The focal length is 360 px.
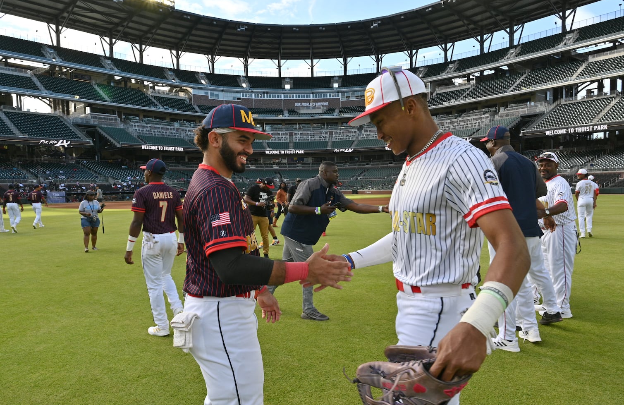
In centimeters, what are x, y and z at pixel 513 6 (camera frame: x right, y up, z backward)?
(2597, 2527, -4638)

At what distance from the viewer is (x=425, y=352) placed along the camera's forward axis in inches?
65.6

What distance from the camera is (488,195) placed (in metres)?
1.70

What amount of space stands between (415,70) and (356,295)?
2431 inches

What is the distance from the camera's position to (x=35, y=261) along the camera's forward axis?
1011cm

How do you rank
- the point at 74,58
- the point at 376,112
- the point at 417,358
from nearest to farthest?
1. the point at 417,358
2. the point at 376,112
3. the point at 74,58

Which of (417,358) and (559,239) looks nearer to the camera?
(417,358)

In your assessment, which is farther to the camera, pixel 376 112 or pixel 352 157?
pixel 352 157

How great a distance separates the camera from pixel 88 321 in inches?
222

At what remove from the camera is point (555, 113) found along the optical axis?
42070 millimetres

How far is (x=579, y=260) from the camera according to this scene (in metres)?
8.68

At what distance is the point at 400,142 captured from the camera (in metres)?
2.23

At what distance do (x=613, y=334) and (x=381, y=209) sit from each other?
3519mm

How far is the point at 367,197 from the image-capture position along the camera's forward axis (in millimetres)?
37308

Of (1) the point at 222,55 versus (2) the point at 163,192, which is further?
(1) the point at 222,55

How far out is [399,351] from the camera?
1.74 metres

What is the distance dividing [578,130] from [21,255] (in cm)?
4591

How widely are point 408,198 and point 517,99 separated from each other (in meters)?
56.1

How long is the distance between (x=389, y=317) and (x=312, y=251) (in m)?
1.71

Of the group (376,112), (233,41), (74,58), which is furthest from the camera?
(233,41)

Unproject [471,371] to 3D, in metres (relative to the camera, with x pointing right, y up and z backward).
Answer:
(0.62, -0.66, -1.40)

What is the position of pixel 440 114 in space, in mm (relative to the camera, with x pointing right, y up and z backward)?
(20766, 14149, -58073)

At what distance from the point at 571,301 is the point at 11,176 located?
4645cm
